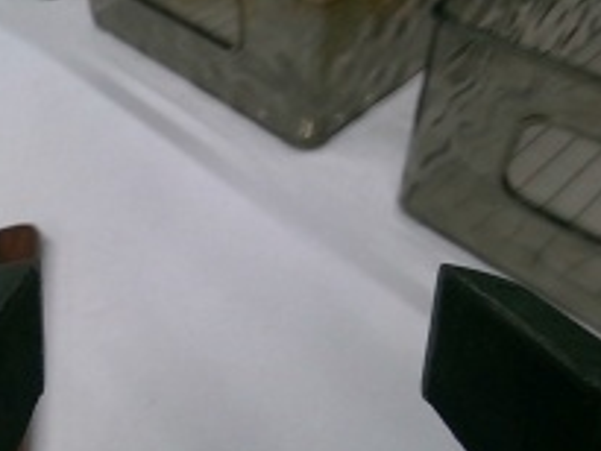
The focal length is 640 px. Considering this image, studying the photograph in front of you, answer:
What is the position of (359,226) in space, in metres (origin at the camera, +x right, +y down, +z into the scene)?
(0.019, 0.001, 0.232)

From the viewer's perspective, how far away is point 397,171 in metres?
0.25

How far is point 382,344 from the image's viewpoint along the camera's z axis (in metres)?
0.20

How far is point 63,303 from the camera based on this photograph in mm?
205

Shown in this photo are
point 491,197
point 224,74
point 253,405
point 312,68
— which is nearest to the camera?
point 253,405

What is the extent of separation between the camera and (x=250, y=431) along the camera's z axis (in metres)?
0.18

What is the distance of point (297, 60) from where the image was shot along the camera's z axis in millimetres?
228

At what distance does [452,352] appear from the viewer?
9.7cm

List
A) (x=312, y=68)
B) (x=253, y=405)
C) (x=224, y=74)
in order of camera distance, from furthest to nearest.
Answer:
(x=224, y=74) → (x=312, y=68) → (x=253, y=405)

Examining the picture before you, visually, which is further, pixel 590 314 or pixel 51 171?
pixel 51 171

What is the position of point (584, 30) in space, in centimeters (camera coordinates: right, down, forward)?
(11.6, -8.1, 29.9)

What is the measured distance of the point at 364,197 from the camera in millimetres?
241

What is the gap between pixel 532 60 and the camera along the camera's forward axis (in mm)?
172

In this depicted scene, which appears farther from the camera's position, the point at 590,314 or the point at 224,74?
the point at 224,74

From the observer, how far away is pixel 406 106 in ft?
0.91

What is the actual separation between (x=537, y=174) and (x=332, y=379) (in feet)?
0.38

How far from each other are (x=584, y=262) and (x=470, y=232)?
1.40 inches

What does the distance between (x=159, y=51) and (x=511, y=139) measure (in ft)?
0.54

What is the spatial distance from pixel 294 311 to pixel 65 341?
75 mm

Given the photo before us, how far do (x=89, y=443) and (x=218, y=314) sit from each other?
0.188 ft

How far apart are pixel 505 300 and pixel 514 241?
126mm

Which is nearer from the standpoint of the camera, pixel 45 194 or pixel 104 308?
pixel 104 308

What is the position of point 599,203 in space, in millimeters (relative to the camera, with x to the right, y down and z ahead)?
(100, -7, 243)
